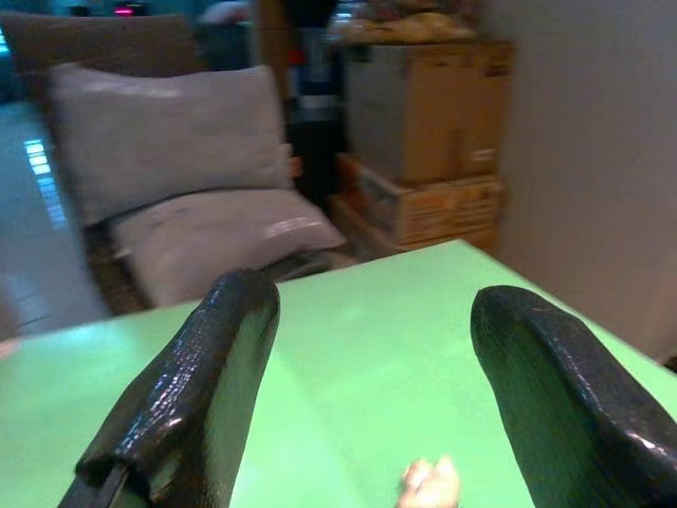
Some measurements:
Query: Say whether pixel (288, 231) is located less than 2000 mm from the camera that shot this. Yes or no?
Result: Yes
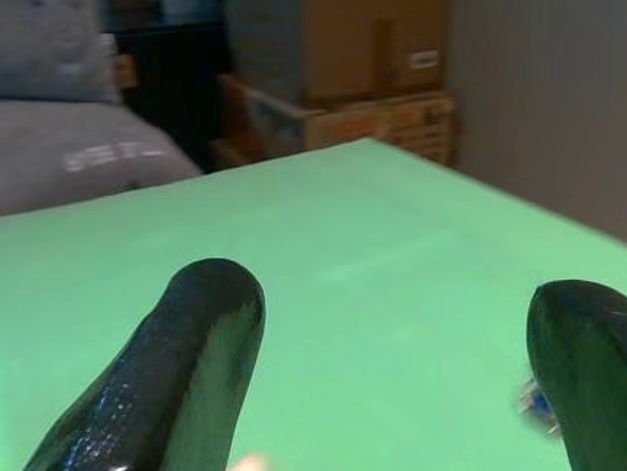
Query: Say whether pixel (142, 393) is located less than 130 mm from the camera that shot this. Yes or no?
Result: Yes
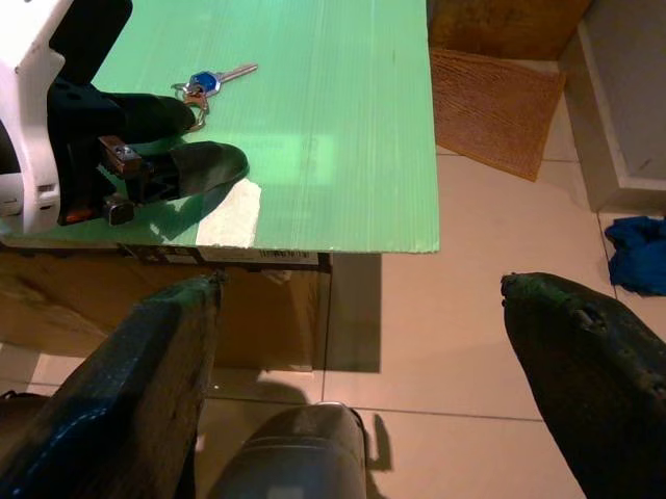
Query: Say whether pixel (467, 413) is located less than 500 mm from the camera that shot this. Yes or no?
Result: No
